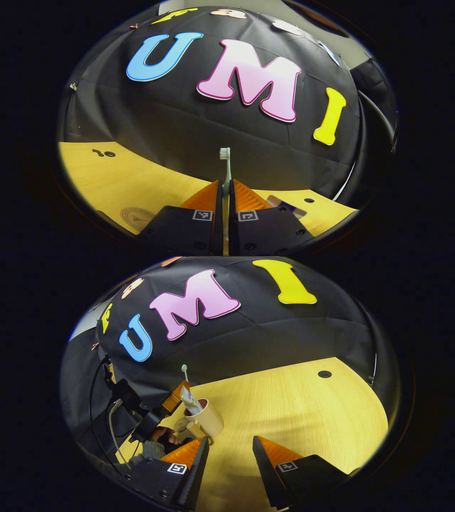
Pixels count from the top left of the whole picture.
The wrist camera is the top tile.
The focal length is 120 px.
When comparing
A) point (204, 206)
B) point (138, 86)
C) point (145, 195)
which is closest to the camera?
point (204, 206)

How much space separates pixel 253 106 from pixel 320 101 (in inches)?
13.16

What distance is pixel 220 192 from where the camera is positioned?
0.345 ft

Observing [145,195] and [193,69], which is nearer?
[145,195]

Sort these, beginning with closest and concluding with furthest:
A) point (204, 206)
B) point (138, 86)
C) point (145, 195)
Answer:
point (204, 206) < point (145, 195) < point (138, 86)

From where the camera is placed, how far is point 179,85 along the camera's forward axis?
1.074 ft

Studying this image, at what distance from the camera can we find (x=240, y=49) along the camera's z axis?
1.052ft

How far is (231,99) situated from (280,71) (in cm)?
23.4

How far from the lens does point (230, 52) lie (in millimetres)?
319

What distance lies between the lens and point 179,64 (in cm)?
31.3

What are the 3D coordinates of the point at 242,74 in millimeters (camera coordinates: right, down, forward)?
(50, -207, 329)

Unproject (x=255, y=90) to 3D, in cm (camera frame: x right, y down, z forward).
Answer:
(9.2, -14.5, 33.7)

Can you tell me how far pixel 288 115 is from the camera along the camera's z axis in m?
0.348

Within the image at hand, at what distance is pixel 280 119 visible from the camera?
0.350 meters

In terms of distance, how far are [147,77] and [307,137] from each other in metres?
0.664

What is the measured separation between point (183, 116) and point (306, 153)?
19.28 inches

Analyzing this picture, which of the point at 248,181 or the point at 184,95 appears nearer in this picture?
the point at 184,95

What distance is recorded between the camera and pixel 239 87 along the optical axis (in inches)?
13.09

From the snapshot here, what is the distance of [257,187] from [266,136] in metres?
0.250

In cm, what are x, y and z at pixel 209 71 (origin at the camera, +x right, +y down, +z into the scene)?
(-5.7, -22.3, 32.4)

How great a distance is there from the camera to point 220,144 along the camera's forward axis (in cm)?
36.8

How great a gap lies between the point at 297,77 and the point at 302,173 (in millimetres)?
460

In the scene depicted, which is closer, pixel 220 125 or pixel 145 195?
pixel 145 195
